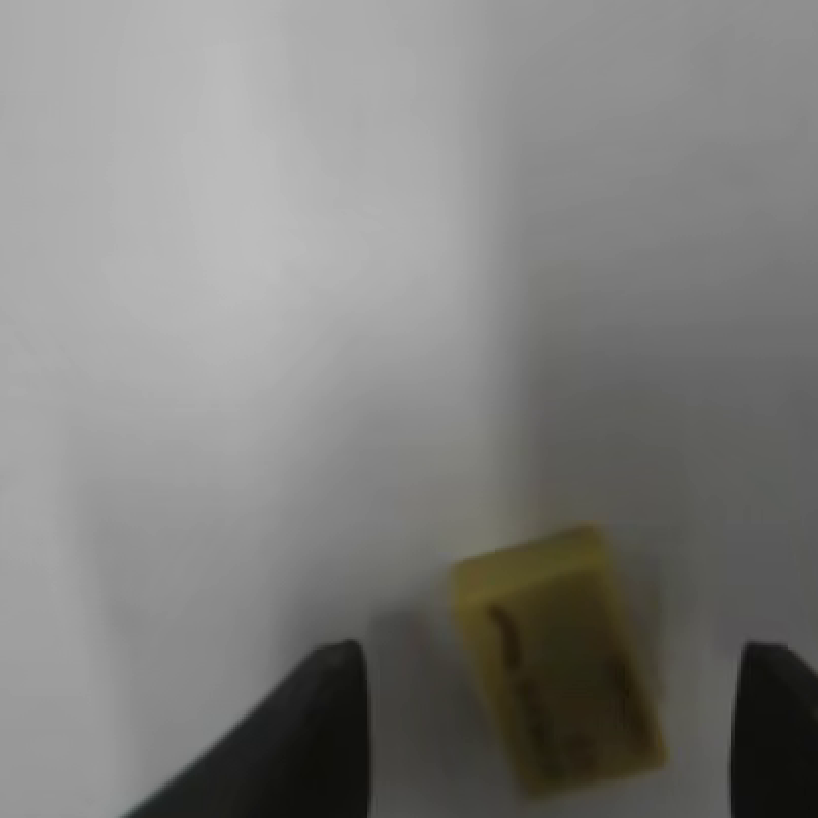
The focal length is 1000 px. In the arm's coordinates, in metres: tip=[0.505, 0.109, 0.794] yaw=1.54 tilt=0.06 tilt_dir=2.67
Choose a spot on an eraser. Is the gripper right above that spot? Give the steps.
Eraser: at (557, 662)
Spot straight below the gripper: (547, 700)
Gap right in the image ≈ 0.001 m
Gap up in the image ≈ 0.005 m
Image right, in the arm's axes = (cos(yaw), sin(yaw)) = (cos(1.54), sin(1.54)) = (0.031, 1.000)
Image up, in the arm's axes = (-sin(yaw), cos(yaw)) = (-1.000, 0.031)
Move = gap right × image right + gap up × image up = 0.001 × (0.031, 1.000) + 0.005 × (-1.000, 0.031) = (-0.005, 0.001) m
Target = tip + move = (0.505, 0.109) + (-0.005, 0.001) = (0.500, 0.110) m
Length of the move = √((-0.005)² + 0.001²) = 0.005 m
Lined up (within 0.02 m)? 0.005 < 0.02, so yes
